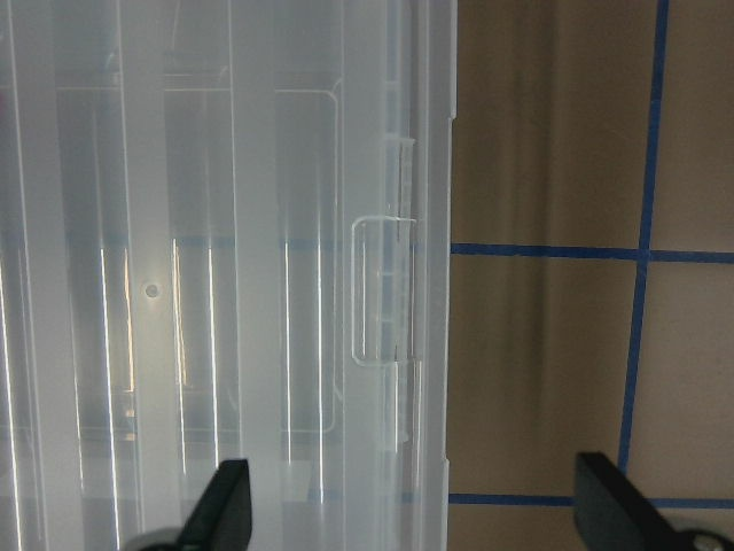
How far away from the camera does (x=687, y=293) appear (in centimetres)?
48.8

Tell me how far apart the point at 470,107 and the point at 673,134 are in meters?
0.183

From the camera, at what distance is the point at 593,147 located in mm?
473

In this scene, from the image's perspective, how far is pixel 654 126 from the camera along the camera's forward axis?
471 mm

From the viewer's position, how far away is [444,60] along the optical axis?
0.962 ft

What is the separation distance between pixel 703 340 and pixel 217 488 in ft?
1.654

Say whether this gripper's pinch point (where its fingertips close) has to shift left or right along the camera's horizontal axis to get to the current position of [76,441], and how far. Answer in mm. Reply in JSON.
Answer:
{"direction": "left", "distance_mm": 209}

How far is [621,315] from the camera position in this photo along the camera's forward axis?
1.608 ft

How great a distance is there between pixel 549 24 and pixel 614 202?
16.5 cm

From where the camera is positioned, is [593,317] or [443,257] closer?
[443,257]

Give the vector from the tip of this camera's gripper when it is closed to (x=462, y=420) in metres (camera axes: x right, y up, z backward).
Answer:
(0.076, -0.079, -0.341)

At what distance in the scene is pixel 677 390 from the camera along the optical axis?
499 millimetres

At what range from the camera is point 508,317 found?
490 mm

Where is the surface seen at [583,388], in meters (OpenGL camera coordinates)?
(0.200, -0.106, -0.498)

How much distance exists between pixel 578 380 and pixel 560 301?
3.05 inches

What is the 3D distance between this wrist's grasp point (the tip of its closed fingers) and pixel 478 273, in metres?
0.341

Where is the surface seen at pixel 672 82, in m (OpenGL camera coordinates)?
(0.266, 0.170, -0.467)

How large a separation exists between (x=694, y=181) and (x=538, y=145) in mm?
145

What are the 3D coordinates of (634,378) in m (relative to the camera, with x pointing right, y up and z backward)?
(0.248, -0.096, -0.497)

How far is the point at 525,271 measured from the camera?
485mm

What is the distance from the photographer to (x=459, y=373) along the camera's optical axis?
0.496 m

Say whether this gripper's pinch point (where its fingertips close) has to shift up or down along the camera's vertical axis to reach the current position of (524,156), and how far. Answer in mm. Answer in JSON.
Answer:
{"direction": "up", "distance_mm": 163}

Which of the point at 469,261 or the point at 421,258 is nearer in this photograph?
the point at 421,258

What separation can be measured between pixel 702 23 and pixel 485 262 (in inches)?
10.98
